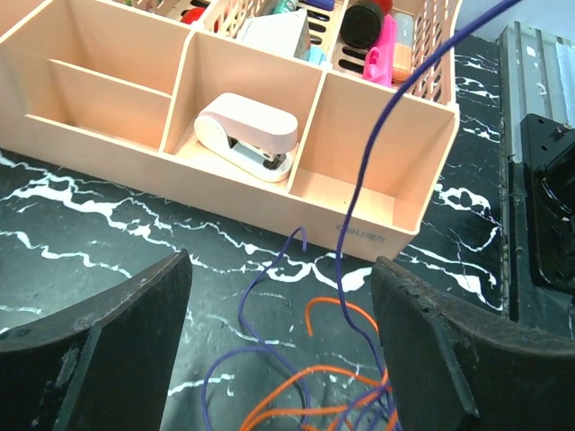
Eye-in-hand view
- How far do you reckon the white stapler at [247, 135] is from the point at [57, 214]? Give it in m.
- ~0.129 m.
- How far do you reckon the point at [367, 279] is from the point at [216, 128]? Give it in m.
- ~0.138 m.
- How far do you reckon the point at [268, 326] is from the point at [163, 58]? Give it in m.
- ~0.178 m.
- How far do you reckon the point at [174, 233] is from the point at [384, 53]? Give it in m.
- ~0.252 m.
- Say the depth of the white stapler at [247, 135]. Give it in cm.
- ~23.4 cm.
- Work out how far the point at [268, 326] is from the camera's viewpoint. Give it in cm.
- ~22.8 cm.
